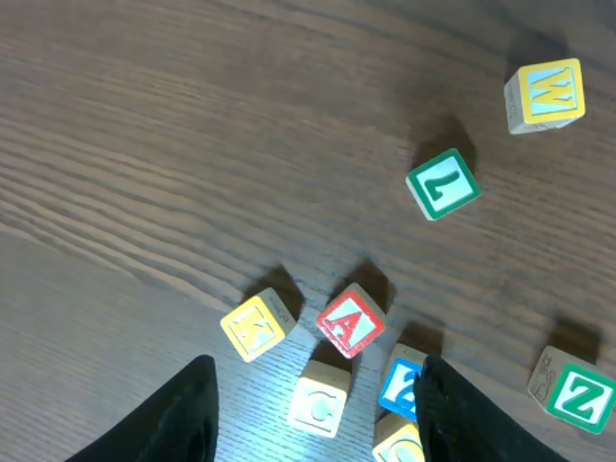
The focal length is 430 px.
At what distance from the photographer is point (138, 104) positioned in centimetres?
29.4

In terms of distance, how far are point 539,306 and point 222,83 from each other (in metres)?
0.242

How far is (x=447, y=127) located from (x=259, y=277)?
151mm

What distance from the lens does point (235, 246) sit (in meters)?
0.283

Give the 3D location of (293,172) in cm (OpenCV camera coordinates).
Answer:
(-0.9, -3.8, 27.5)

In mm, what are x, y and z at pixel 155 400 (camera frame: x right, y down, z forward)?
(-27, 30, 74)

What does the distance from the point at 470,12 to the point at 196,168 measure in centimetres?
19.7

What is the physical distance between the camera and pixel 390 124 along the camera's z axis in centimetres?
26.2

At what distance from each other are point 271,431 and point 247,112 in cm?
21.1

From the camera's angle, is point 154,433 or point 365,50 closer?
point 154,433

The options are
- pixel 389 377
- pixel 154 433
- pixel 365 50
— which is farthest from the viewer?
pixel 365 50

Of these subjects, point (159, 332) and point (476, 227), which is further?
point (159, 332)

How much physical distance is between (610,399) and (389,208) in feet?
0.505

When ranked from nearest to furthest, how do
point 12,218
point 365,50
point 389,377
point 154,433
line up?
point 154,433 < point 389,377 < point 365,50 < point 12,218

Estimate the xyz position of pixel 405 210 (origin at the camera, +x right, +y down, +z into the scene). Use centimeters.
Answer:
(6.0, -1.3, 26.2)

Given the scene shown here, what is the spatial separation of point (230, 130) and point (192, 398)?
0.739ft

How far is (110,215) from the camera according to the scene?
30.0 centimetres

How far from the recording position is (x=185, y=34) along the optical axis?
28.6cm

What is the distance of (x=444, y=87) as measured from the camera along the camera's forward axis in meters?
0.256

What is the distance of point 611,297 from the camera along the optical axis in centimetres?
24.2

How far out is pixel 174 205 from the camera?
291mm

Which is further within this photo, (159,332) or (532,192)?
(159,332)

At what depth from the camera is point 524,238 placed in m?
0.250
